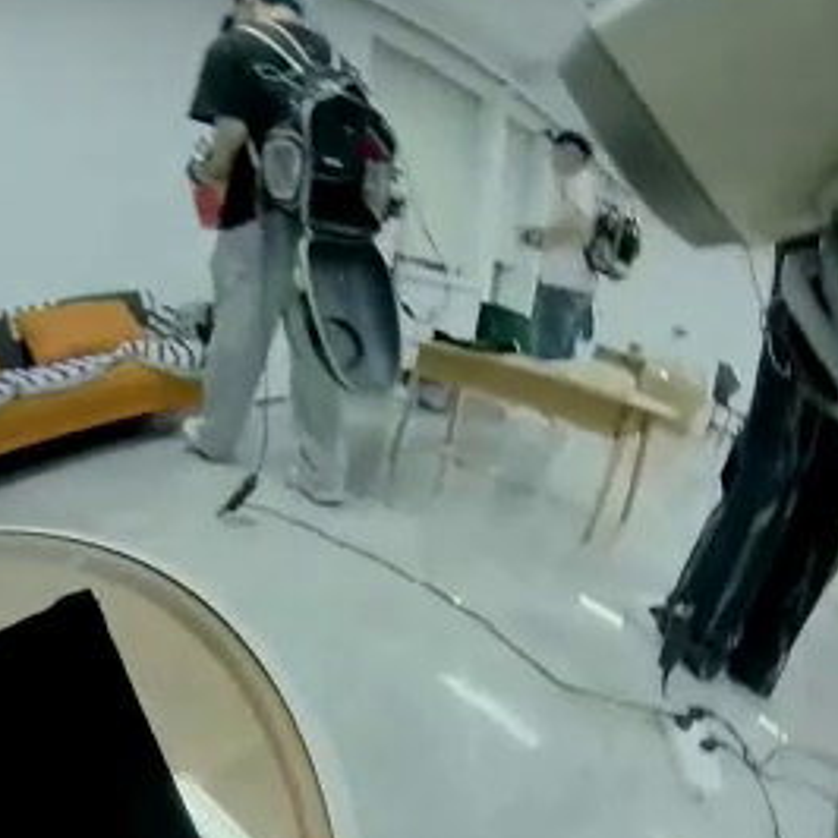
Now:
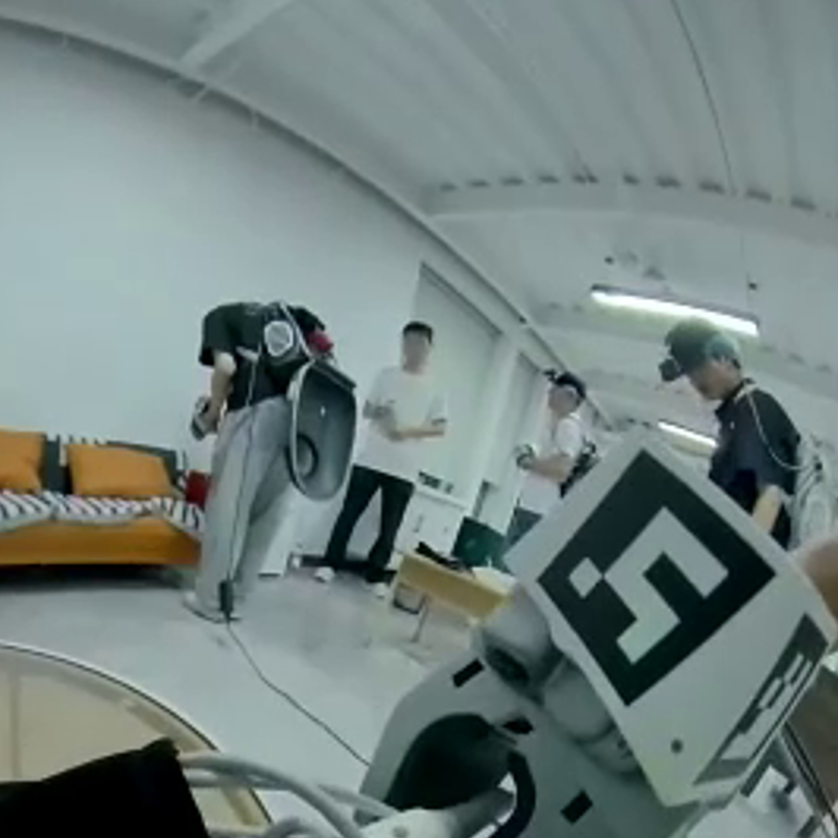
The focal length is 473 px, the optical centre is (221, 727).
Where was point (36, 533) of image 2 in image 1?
[4, 418]
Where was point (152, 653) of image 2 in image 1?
[160, 510]
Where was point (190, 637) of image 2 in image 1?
[198, 484]
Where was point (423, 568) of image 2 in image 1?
[445, 356]
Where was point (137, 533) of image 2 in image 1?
[116, 386]
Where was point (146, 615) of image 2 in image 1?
[148, 471]
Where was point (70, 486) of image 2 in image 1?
[30, 358]
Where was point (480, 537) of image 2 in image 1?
[503, 320]
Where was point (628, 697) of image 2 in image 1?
moved
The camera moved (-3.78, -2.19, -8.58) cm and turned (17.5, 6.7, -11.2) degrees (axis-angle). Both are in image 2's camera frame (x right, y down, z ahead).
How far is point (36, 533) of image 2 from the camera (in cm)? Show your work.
In image 1: (4, 418)
Lens distortion: too large to triangulate
Estimated depth ≈ 171.0 cm
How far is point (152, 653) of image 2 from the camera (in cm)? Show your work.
In image 1: (160, 510)
Lens distortion: too large to triangulate
Estimated depth ≈ 159.2 cm
